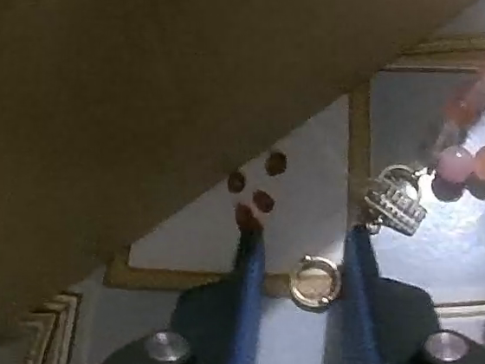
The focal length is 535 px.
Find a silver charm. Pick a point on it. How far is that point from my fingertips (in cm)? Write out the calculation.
Where the fingertips would meet: pixel (294, 260), depth ~ 13.1 cm
Silver charm: pixel (396, 201), depth ~ 13.5 cm
Forward = object depth - fingertip depth = 13.5 - 13.1 = 0.4 cm
Right of the fingertips ~ 2.6 cm
Down from the fingertips ~ -1.4 cm
Straight-line distance = sqrt(forward**2 + right**2 + down**2) = sqrt(0.4**2 + 2.6**2 + (-1.4)**2) = 3.0 cm
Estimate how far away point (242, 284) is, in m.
0.101
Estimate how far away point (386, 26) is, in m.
0.142
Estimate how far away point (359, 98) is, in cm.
15.5
